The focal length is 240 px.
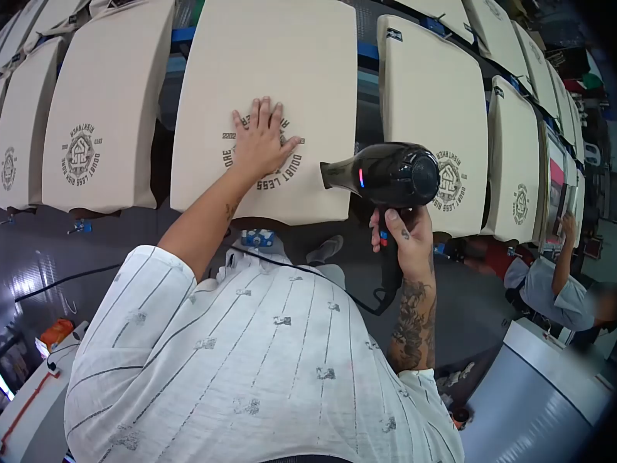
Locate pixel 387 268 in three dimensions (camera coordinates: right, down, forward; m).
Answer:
(0.116, 0.055, 0.333)

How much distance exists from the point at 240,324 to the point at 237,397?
0.102 m

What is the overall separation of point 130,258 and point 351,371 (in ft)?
1.018

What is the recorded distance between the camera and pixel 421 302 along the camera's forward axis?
314 mm

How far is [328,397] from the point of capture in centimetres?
18.8

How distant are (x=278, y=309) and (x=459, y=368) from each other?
299.9cm

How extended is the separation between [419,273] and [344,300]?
134 mm

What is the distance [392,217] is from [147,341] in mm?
311

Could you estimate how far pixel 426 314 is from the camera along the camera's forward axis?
317 mm

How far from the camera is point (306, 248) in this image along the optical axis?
1387mm

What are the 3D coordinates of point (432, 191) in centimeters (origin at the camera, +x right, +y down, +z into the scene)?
(14.8, -4.7, 25.1)

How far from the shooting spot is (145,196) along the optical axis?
48.3 centimetres

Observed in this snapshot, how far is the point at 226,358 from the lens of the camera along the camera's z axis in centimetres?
18.7

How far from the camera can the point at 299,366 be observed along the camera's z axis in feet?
0.684

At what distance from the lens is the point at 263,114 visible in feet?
1.437

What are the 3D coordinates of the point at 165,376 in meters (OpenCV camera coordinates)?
(-0.115, 0.121, 0.141)

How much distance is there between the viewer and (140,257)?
25.4 centimetres
